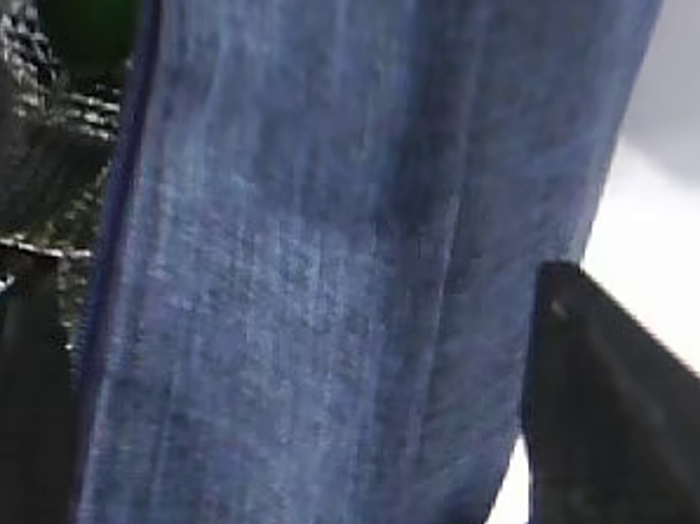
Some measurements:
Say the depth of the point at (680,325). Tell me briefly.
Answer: Maybe 11.0 inches.
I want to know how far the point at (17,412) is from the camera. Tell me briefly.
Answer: Approximately 4.0 inches.
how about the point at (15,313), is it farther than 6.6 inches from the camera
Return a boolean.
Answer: false
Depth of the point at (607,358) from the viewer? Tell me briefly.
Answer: The depth is 4.0 inches.
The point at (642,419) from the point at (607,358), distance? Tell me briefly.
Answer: Straight line: 0.4 inches.
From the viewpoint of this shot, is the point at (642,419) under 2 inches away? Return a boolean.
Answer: false
